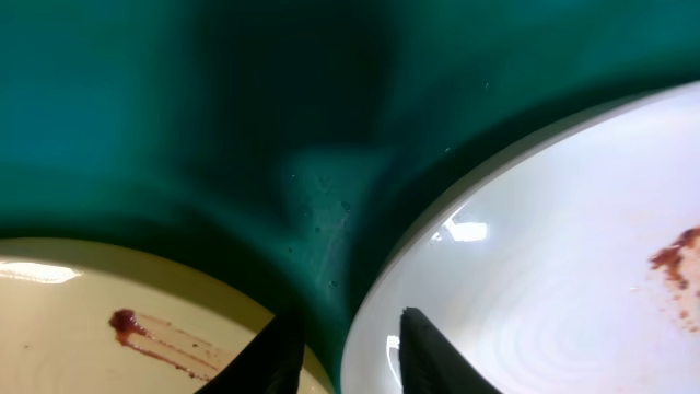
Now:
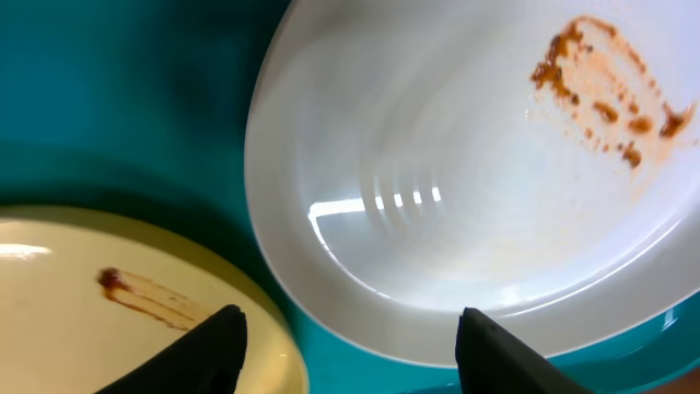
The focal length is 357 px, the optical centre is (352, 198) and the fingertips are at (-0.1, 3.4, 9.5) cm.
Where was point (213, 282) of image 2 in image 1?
[245, 335]
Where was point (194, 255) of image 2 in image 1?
[220, 299]
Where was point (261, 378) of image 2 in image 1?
out of view
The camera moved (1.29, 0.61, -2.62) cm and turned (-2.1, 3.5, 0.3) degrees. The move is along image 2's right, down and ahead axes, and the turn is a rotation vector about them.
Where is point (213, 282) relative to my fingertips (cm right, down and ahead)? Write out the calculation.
Match in image 1: (245, 335)
Lens distortion: small
Without the rotation = (245, 335) rotated by (2.1, -3.5, -0.3) degrees = (223, 323)
Shift in y = 323 − 282 = 41 px
Pixels from centre = 323 − 198 = 125 px
Depth = (focal length × move down − pixels from centre × move ahead) / shift = (357 × 0.61 − 125 × (-2.62)) / 41 = (217.77 − (-327.5)) / 41 = 545.27 / 41 = 13.3 cm
Right of the camera = (x − centre x) × depth / focal length = (213 − 352) × 13.3 / 357 = -5.2 cm
Down from the camera = (y − centre y) × depth / focal length = (282 − 198) × 13.3 / 357 = 3.1 cm
From the fingertips = (right, down, depth) − fingertips = (-5.2, 3.1, 13.3) − (-0.1, 3.4, 9.5) = (-5.1, -0.3, 3.8) cm
Between the fingers? no
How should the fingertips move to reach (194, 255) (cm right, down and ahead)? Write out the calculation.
Match in image 1: (220, 299)
Lens distortion: small
Without the rotation = (220, 299) rotated by (2.1, -3.5, -0.3) degrees = (197, 288)
Shift in y = 288 − 255 = 33 px
Pixels from centre = 288 − 198 = 90 px
Depth = (focal length × move down − pixels from centre × move ahead) / shift = (357 × 0.61 − 90 × (-2.62)) / 33 = (217.77 − (-235.8)) / 33 = 453.57 / 33 = 13.7 cm
Right of the camera = (x − centre x) × depth / focal length = (194 − 352) × 13.7 / 357 = -6.1 cm
Down from the camera = (y − centre y) × depth / focal length = (255 − 198) × 13.7 / 357 = 2.2 cm
From the fingertips = (right, down, depth) − fingertips = (-6.1, 2.2, 13.7) − (-0.1, 3.4, 9.5) = (-6.0, -1.2, 4.2) cm
Between the fingers? no
